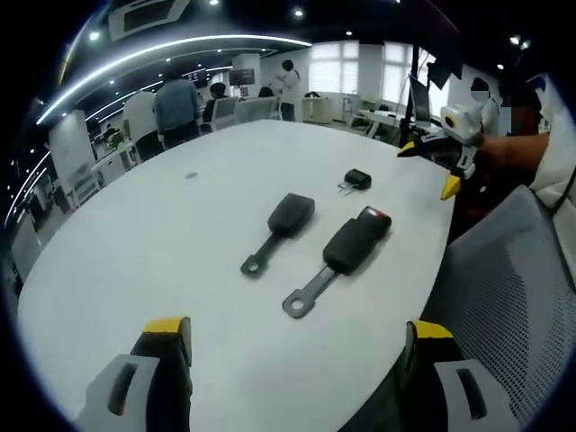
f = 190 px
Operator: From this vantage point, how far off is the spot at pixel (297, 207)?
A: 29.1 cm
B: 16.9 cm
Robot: A
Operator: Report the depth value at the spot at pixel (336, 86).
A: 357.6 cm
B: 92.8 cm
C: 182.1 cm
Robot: A
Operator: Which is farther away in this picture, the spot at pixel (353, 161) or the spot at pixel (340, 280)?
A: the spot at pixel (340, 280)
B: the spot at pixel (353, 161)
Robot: B
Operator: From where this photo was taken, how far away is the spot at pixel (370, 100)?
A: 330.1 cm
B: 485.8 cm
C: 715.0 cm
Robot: A
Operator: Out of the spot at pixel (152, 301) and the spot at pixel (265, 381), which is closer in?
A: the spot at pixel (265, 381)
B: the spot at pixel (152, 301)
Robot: A
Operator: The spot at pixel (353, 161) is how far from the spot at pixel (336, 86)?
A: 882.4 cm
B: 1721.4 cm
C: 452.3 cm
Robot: C
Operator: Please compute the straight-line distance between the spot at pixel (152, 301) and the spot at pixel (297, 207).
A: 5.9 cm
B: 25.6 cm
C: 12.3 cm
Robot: B
